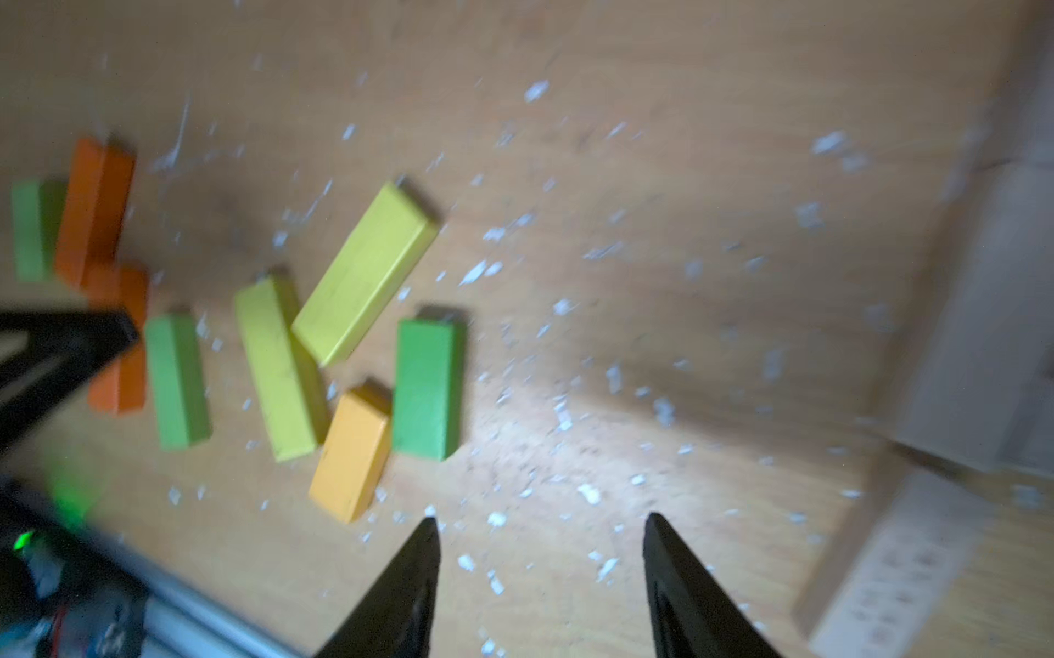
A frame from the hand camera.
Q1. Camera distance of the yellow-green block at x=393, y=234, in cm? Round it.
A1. 17 centimetres

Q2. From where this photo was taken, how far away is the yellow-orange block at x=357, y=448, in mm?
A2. 185 millimetres

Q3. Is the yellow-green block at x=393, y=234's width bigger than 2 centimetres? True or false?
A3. True

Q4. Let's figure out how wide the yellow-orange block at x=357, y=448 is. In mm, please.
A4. 32 millimetres

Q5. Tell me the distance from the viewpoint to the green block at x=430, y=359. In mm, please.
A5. 169 millimetres

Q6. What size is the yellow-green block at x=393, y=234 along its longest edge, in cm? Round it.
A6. 9 centimetres

